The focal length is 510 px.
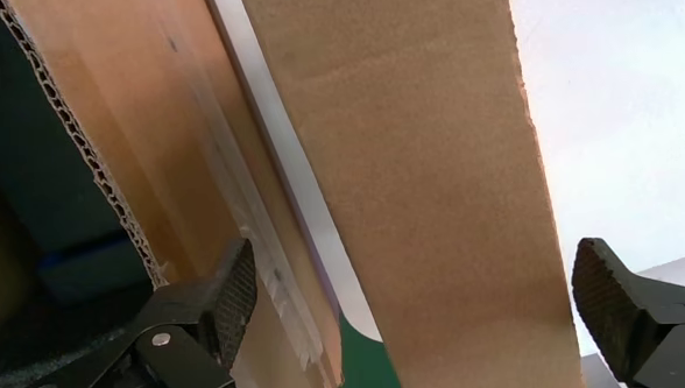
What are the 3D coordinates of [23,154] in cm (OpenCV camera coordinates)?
(-24.8, -3.0, 41.1)

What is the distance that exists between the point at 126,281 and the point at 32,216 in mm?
92

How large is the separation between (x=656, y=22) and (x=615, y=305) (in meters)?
0.305

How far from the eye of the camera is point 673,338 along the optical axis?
98mm

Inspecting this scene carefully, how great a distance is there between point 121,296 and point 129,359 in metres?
0.350

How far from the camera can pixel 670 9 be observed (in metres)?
0.342

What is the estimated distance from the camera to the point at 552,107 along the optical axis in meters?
0.368

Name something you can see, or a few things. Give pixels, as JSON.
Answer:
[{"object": "small box", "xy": [426, 174]}]

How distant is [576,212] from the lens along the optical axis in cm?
40.3

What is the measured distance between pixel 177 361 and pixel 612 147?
377 mm

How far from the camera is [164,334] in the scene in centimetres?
10.9

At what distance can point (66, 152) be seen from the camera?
40.9 cm

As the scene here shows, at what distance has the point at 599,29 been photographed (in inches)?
13.62

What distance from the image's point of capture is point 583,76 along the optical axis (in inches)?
14.13

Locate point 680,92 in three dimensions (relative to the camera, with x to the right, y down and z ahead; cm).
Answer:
(25.2, -7.6, 36.6)
